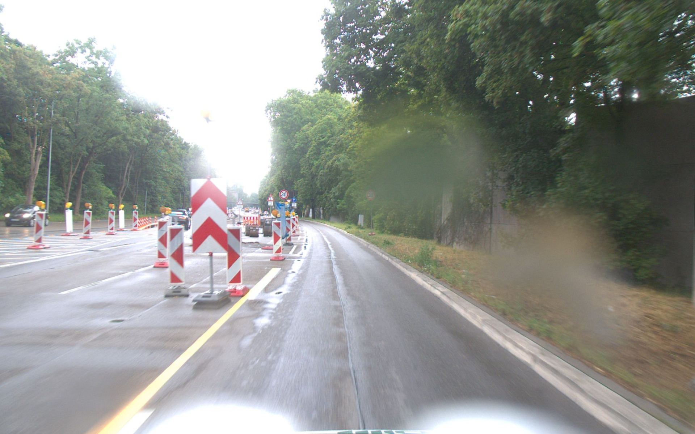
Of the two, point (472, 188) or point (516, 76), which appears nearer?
point (516, 76)

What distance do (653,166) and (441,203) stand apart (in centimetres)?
2157

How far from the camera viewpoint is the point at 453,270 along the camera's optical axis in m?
13.7

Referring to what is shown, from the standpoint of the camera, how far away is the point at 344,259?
20.2m

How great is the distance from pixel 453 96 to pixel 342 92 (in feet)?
35.4

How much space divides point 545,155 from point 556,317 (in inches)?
404

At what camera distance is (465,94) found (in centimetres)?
1973

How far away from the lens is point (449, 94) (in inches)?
728

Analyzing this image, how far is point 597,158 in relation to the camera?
12631 mm

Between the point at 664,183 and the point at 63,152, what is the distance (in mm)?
56406

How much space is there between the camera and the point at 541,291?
34.0 ft

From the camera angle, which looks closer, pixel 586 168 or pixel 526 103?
pixel 586 168

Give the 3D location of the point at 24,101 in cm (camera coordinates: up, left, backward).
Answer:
(856, 2623, -4659)

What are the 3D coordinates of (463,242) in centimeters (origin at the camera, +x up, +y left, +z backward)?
(-122, -489, -2585)

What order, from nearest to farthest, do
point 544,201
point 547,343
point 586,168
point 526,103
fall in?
point 547,343
point 586,168
point 544,201
point 526,103

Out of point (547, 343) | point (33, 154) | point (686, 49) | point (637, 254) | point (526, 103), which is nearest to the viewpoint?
point (547, 343)

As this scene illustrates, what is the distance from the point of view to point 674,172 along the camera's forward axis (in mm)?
13922

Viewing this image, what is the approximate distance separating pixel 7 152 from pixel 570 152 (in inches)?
1636

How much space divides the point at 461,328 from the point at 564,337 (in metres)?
1.80

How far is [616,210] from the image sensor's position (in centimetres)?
1336

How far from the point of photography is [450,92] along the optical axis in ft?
59.9

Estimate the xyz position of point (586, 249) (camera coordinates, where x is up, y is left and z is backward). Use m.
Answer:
(-0.77, -5.27, -13.22)

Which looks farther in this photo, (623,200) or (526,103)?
(526,103)
